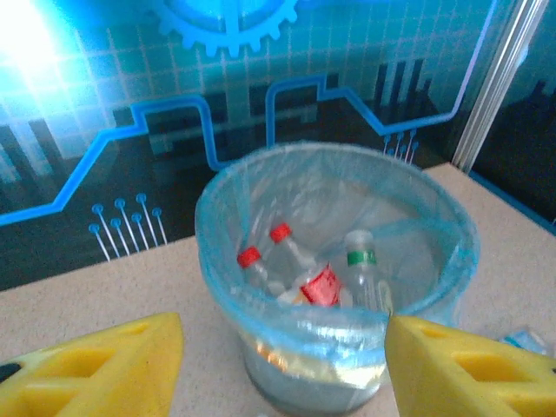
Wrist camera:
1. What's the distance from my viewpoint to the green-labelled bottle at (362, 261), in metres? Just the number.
0.450
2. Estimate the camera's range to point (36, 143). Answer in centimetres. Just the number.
48.2
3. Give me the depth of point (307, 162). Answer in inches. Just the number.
17.3
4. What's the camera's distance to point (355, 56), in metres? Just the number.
0.605
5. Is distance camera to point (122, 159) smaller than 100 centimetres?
Yes
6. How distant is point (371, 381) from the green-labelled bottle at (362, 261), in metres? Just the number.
0.196
